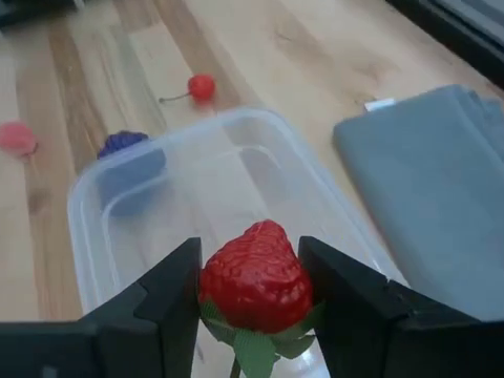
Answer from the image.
### If the pink fruit at (13, 137) tows the red strawberry at (255, 279) behind it, which way is the pair heading in the image, left or right?
left

### A guess about which side of the pink fruit at (13, 137) the red strawberry at (255, 279) is on turned out incorrect. Which side was guessed, right or left?
left

